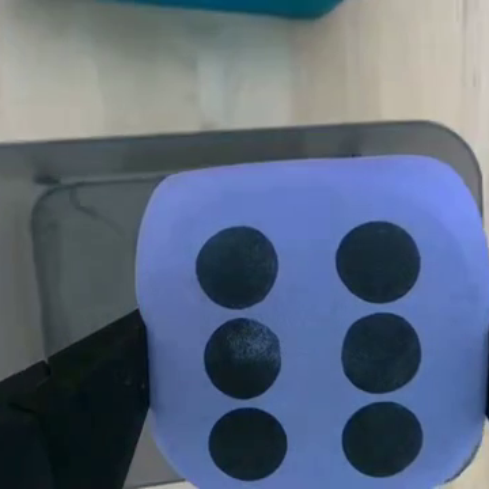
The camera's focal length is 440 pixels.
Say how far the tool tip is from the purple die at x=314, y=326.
0.022 m
